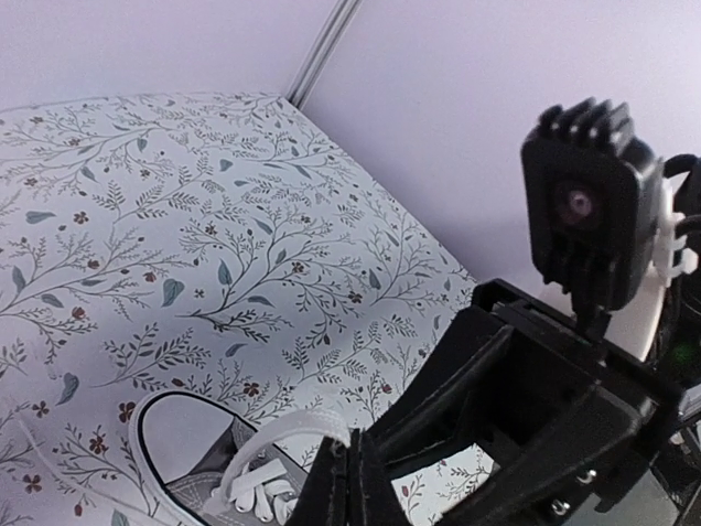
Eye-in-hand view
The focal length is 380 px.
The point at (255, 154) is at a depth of 530 mm.
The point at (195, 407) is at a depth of 225 mm.
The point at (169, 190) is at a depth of 393 mm.
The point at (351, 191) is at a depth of 600 mm.
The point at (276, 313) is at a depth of 363 mm.
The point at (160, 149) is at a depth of 429 mm.
